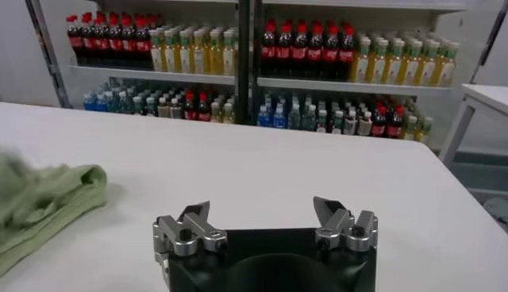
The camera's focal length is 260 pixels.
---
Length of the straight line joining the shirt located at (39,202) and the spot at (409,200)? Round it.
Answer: Approx. 21 inches.
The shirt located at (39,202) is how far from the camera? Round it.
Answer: Approx. 14 inches.
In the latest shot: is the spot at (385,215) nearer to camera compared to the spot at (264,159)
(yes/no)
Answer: Yes.
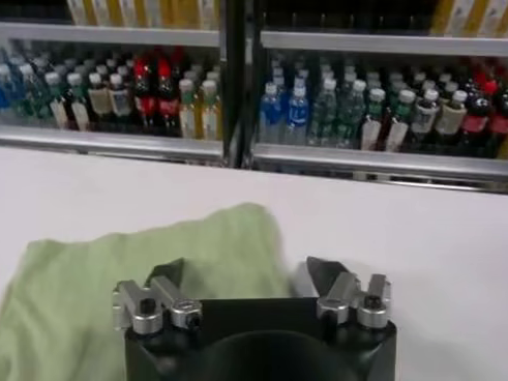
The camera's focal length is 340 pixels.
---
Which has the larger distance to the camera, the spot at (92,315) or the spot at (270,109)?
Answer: The spot at (270,109).
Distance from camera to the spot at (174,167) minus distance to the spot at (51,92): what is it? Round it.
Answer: Approx. -30 inches.
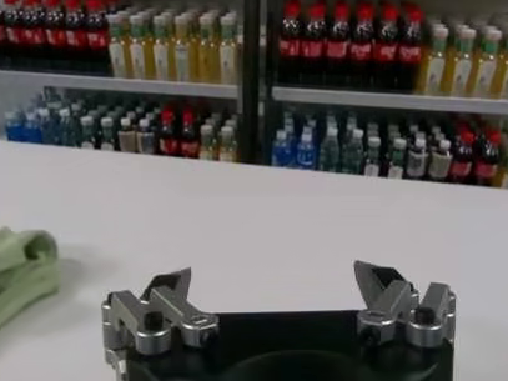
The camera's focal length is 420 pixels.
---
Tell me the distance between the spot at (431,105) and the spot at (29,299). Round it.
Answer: Approx. 46 inches.
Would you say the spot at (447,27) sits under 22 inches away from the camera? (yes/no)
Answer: No.
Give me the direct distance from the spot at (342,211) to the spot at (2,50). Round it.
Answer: Approx. 55 inches.
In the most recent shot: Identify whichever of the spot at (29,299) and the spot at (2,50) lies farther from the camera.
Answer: The spot at (2,50).
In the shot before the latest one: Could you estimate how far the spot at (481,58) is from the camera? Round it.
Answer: Approx. 42 inches.
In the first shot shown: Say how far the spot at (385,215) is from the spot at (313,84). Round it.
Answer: Approx. 37 inches.
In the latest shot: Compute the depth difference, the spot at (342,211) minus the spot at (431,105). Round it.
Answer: Approx. -27 inches.
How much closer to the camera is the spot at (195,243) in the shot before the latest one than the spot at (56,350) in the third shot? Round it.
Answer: 4 inches.
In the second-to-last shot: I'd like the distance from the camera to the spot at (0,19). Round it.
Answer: Approx. 38 inches.
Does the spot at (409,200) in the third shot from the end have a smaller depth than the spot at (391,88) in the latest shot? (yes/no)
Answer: Yes.
